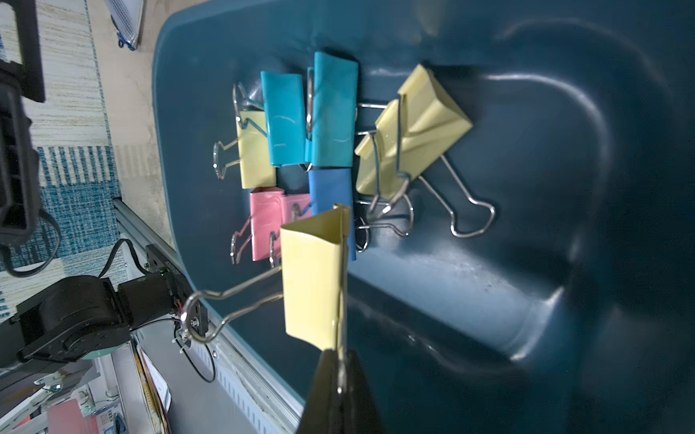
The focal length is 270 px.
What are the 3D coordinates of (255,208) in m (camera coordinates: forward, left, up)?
(0.197, 0.069, 0.006)

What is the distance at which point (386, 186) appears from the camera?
0.444 feet

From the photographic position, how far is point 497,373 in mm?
130

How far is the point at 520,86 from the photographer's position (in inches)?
4.14

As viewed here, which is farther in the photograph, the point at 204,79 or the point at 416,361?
the point at 204,79

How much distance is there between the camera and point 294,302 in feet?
0.371

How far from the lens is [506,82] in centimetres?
10.8

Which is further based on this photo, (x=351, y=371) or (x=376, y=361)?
(x=376, y=361)

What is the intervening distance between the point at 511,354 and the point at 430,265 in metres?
0.051

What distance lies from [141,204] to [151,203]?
0.060 metres

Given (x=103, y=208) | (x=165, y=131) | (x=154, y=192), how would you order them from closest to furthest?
(x=165, y=131), (x=154, y=192), (x=103, y=208)

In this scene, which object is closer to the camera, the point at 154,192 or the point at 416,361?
the point at 416,361

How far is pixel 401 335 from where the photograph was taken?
158 mm

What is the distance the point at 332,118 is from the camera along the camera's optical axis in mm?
143

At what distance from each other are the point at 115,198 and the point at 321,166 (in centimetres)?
66.8

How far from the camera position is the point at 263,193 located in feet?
0.640

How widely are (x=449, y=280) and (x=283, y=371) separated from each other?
0.099 meters

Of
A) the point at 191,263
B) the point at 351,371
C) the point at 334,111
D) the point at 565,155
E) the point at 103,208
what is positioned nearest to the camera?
the point at 351,371

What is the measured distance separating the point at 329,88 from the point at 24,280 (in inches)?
30.15

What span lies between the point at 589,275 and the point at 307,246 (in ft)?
0.352

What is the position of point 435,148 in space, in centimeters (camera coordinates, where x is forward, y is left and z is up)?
(12.2, -3.9, 2.9)

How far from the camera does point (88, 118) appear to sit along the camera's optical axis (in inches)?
20.22

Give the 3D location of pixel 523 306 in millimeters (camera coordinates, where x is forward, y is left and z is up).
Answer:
(122, -78, -37)
